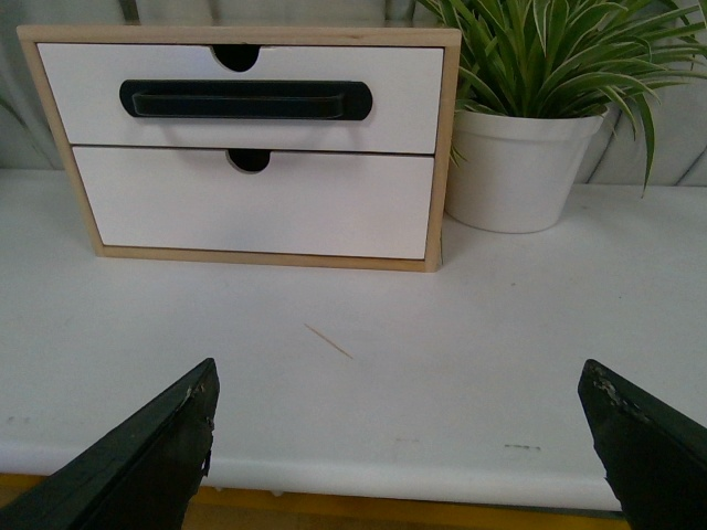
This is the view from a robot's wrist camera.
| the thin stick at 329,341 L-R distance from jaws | Left: 2.7 cm. |
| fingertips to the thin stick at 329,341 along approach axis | 19.3 cm. |
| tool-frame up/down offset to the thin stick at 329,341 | Down: 15.0 cm. |
